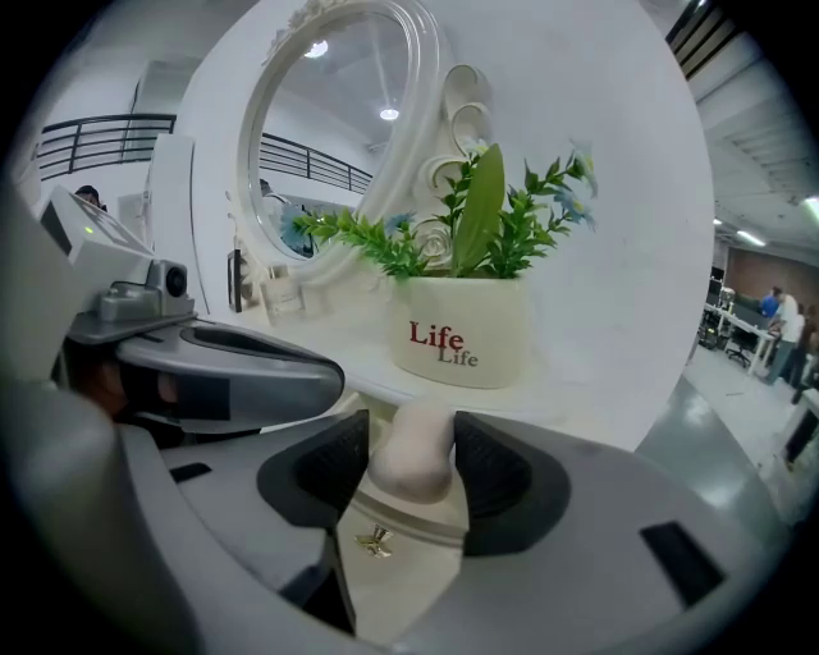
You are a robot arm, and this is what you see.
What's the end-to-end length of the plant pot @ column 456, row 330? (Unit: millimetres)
102 millimetres end to end.
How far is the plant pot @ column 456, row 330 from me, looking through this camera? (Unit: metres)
It's roughly 0.122 metres from the lens.
